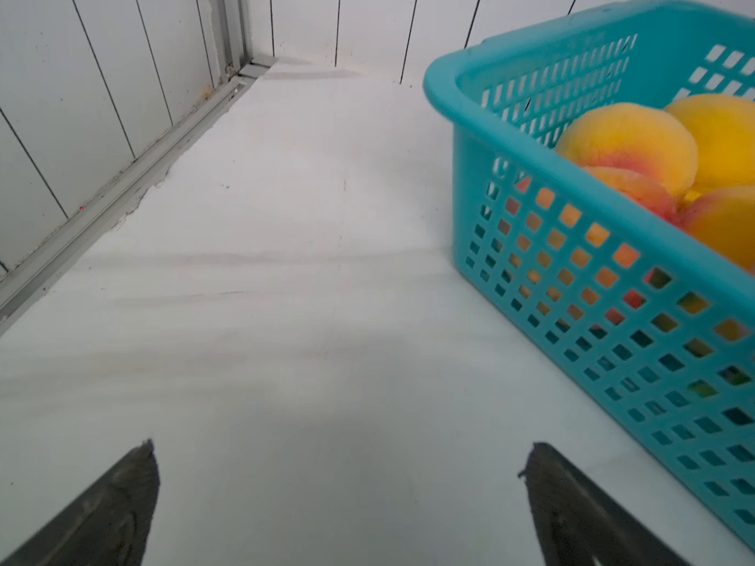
Input: How far from the tips of my gripper is the yellow peach @ (742, 137)? Use centimetres. A rough figure will do. Tell me briefly.
Output: The yellow peach @ (742, 137) is 27 centimeters away.
Input: from the fingertips, is the basket @ (705, 361) under 6 centimeters away
True or false?
Output: false
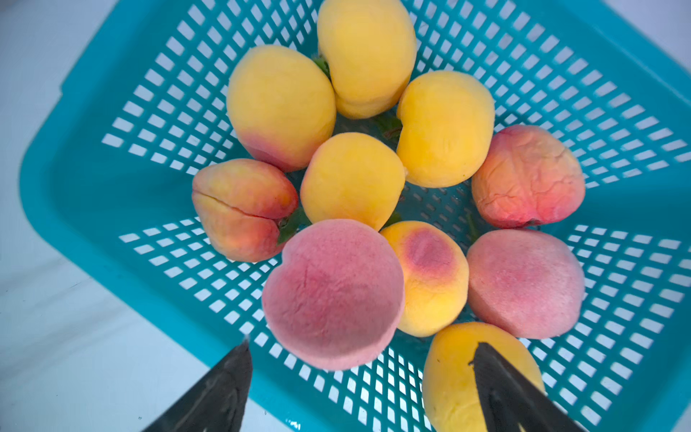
Input: How far from the tips of my gripper is the peach @ (529, 182)? Use centimetres. A rough figure will do. Tell me briefly.
Output: The peach @ (529, 182) is 15 centimeters away.
Input: from the fingertips, is the basket @ (138, 126) under 40 centimeters away
True or false?
Output: true
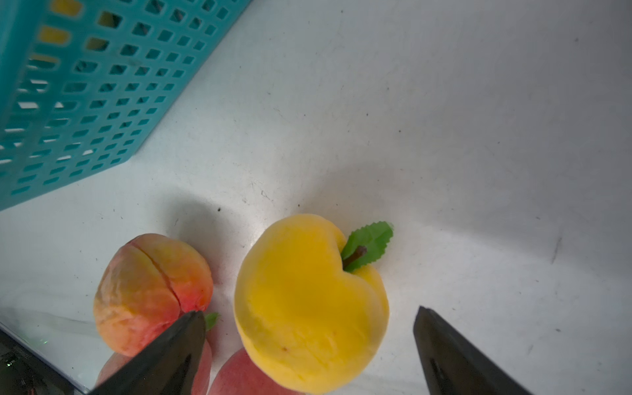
Input: How far from the tips of my gripper is the teal basket @ (99, 62)? Use centimetres. A rough figure will do. Tell me briefly.
Output: The teal basket @ (99, 62) is 13 centimeters away.
Input: from the fingertips, is the pink-orange peach @ (156, 281) under 20 centimeters away
True or false?
Output: true
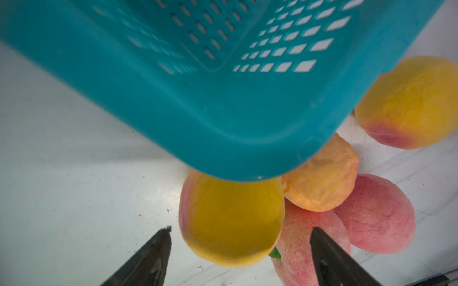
Input: How far from the tips of my gripper is the teal basket @ (279, 53)? Use centimetres. A rough figure will do. Tell me briefly.
Output: The teal basket @ (279, 53) is 10 centimeters away.
